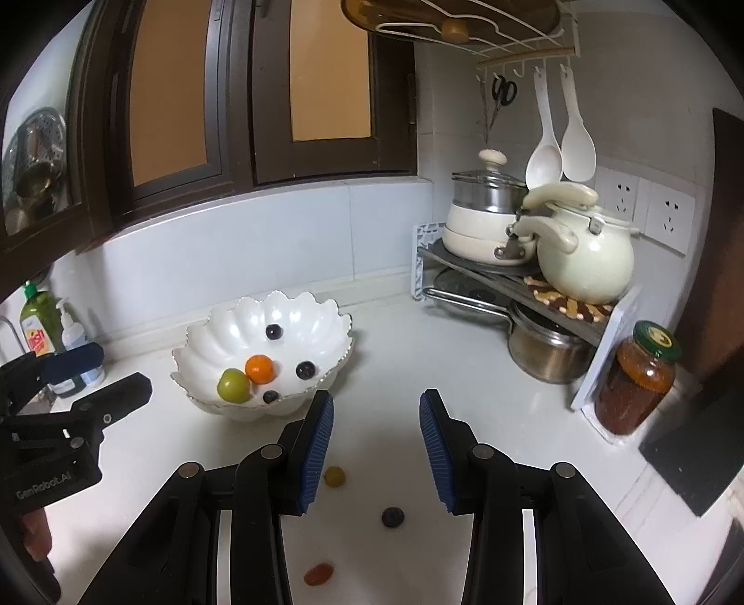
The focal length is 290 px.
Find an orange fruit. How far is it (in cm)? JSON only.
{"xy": [259, 369], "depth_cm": 37.8}
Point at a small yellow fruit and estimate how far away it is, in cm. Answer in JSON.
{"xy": [334, 476], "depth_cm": 26.1}
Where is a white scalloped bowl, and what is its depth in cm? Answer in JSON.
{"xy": [209, 335], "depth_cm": 43.6}
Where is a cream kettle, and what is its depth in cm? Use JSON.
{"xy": [586, 261], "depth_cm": 28.3}
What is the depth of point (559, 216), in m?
0.309
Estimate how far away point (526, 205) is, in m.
0.359
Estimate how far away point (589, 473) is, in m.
0.238
